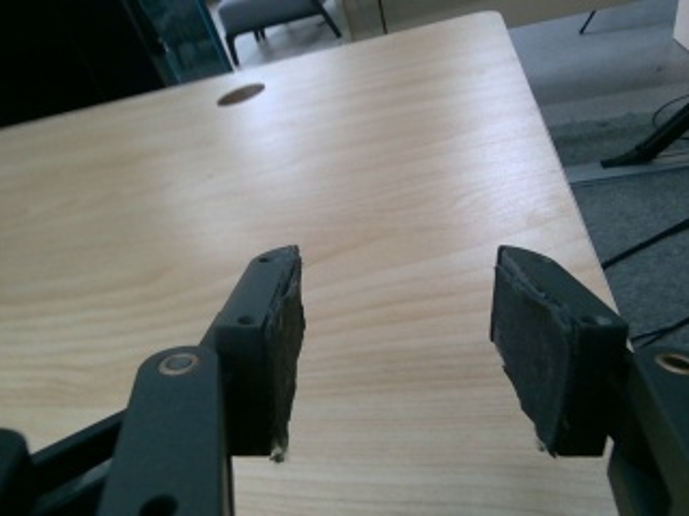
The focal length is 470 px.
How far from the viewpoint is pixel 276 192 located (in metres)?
0.282

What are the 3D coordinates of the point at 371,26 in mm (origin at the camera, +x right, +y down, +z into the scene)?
(82, -703, 1413)

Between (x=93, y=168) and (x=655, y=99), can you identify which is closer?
(x=93, y=168)

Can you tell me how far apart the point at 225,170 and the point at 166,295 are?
0.402 feet

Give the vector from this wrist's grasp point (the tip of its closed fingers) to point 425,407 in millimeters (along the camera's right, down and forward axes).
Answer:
(13, 41, 36)

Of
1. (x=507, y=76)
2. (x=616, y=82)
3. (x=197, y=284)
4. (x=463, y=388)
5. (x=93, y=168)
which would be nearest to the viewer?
(x=463, y=388)

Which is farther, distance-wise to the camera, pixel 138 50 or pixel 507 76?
pixel 138 50

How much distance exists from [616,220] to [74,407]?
1.204 meters

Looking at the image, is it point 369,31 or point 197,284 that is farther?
point 369,31

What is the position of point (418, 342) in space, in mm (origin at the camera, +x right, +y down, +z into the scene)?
(27, 31, 168)

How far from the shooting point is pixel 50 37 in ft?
4.258

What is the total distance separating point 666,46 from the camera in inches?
69.03

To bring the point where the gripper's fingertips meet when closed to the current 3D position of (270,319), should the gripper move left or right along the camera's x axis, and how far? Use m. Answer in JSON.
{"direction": "left", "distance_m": 0.024}

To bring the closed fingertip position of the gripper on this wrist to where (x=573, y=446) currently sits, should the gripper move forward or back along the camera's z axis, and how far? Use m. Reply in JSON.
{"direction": "back", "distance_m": 0.037}

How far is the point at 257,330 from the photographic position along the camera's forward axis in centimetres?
7.2

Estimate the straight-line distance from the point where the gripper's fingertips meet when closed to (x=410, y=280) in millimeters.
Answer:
83

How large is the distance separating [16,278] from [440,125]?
10.92 inches

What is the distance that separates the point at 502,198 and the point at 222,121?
0.279 m

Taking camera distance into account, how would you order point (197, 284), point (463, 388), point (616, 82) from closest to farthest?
point (463, 388) → point (197, 284) → point (616, 82)

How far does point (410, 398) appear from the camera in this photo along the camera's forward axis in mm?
152

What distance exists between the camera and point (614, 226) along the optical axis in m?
1.091

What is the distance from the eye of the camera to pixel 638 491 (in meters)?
0.063

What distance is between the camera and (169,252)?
10.32 inches

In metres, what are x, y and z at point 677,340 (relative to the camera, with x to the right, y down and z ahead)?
(0.603, 0.150, 0.822)

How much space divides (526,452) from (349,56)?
1.350ft

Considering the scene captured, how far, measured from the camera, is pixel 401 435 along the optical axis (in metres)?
0.144

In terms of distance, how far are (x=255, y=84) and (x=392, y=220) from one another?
306 mm
